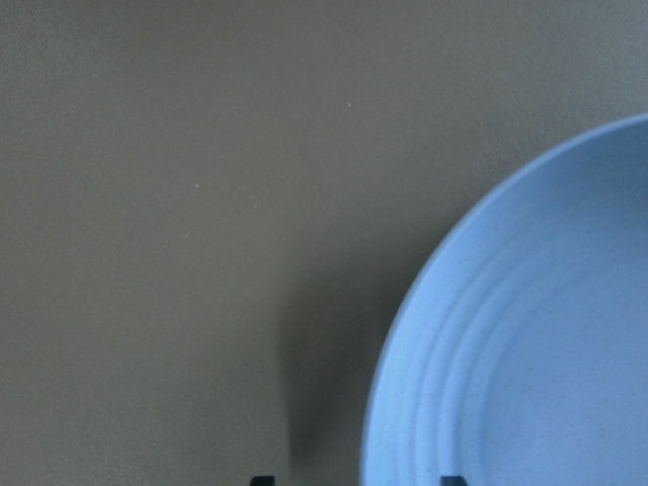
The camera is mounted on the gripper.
Q: Point (426, 77) — depth? I need it in m.
A: About 0.172 m from the camera.
Q: depth from camera for point (627, 189)
I need it in m.
A: Roughly 0.161 m.
Q: Checking: how far is point (627, 189) from point (12, 44)? I need it in m.
A: Approximately 0.223 m.
Q: does point (403, 74) sit further than 0.4 m away from the lens
A: no
Q: Point (136, 104) is how far from point (426, 77)? I need it in m.
A: About 0.105 m, straight-line.
